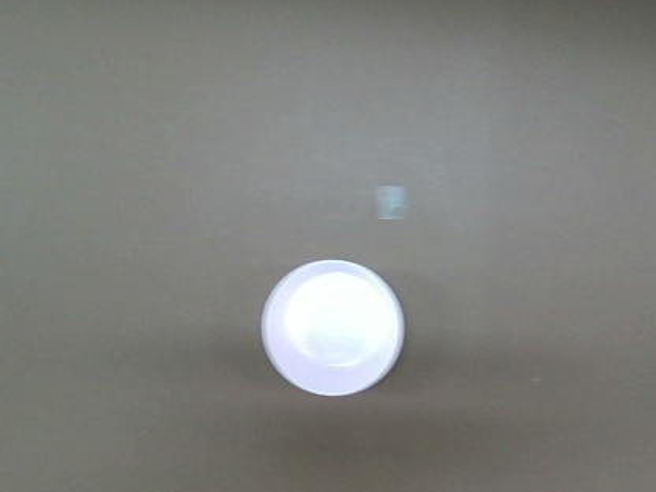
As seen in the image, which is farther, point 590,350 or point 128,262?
point 128,262

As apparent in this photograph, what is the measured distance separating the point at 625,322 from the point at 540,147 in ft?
0.607

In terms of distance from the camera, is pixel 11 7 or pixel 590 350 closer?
pixel 590 350

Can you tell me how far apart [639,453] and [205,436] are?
1.383 feet

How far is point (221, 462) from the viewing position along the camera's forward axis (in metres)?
0.593

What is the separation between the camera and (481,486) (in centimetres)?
56.9

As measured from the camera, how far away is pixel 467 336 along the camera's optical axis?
566mm

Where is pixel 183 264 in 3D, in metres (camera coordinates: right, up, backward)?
(-0.133, -0.018, -0.589)

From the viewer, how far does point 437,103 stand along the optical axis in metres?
0.561

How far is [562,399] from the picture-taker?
0.559 metres

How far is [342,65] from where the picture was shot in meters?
0.569

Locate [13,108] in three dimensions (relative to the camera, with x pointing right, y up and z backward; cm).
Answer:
(-28.5, 12.5, -59.8)

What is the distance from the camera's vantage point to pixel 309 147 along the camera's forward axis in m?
0.574

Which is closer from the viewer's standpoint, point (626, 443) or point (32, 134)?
point (626, 443)

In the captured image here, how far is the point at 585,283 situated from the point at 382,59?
0.281 meters

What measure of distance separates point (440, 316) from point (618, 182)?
0.683ft

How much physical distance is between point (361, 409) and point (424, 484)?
9.7 cm

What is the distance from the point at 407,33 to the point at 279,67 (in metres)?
0.120

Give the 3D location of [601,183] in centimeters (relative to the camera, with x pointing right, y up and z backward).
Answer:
(25.5, 5.8, -54.9)

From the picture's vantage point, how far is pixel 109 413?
60.1 centimetres

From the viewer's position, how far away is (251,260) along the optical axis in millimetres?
583
